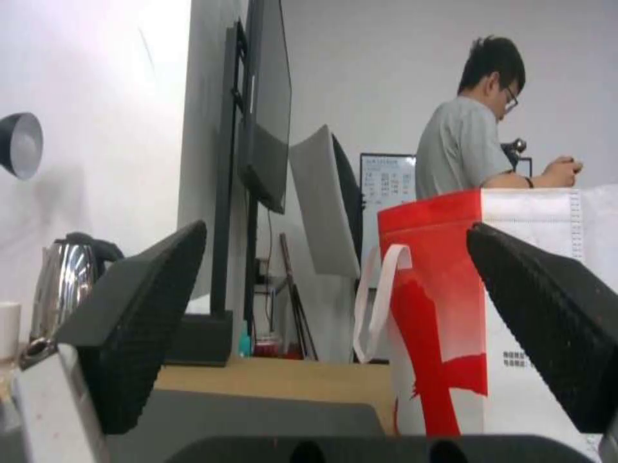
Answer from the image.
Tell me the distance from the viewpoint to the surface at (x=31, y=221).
87.1 centimetres
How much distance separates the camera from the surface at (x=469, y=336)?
31.5 centimetres
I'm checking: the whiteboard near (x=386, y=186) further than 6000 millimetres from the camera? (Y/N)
N
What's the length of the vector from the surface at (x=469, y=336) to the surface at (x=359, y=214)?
175.0 centimetres
